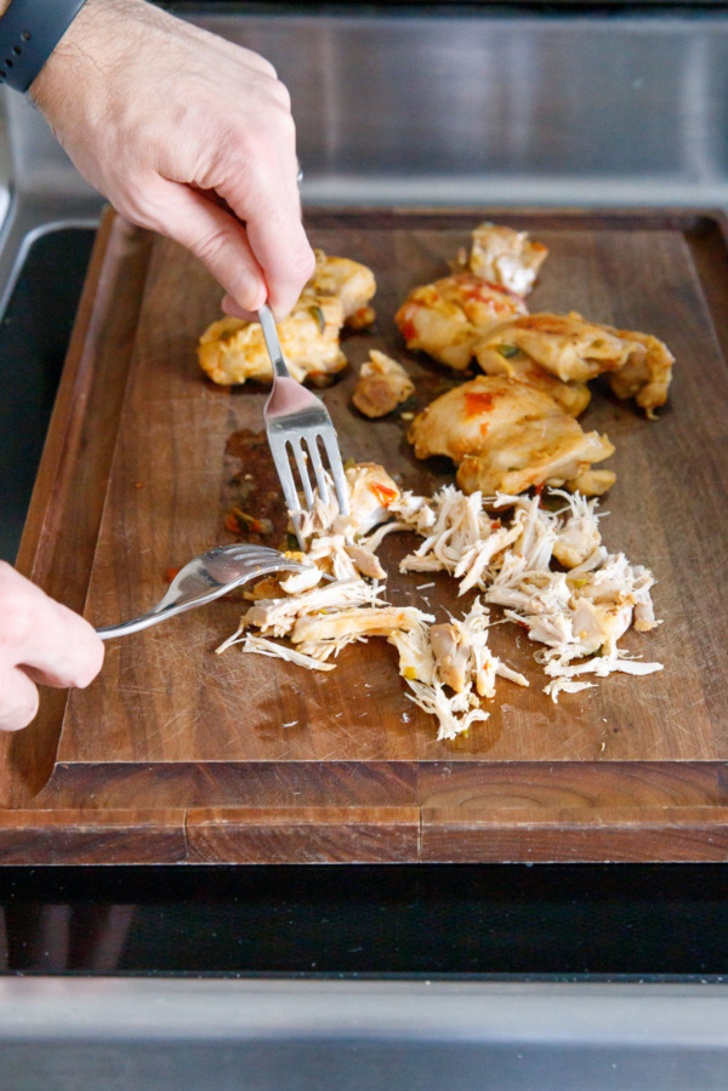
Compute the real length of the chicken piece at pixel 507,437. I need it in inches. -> 3.0 inches.
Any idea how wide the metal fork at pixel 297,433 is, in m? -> 0.025 metres.
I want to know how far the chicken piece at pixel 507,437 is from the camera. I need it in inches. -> 26.2 inches.
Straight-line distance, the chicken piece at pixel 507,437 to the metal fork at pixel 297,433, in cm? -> 8.3 centimetres.
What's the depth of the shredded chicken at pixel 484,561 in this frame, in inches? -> 24.3 inches.
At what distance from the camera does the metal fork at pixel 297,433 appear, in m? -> 0.647 metres.
